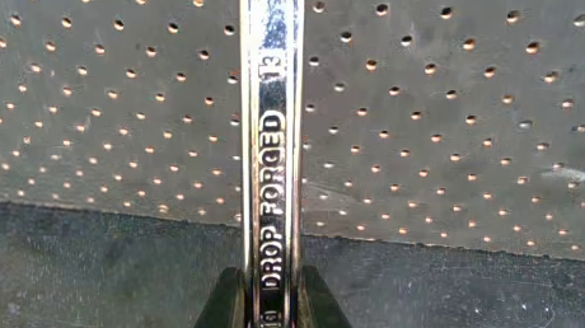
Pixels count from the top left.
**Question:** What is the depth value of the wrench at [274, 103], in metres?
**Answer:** 0.072 metres.

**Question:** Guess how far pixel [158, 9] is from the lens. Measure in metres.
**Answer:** 0.174 metres.

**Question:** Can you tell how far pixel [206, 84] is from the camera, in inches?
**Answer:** 7.9 inches.

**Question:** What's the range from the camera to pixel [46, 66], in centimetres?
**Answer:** 19.8 centimetres.

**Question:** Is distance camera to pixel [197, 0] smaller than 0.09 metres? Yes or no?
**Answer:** No.

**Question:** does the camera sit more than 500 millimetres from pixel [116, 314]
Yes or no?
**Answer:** No.

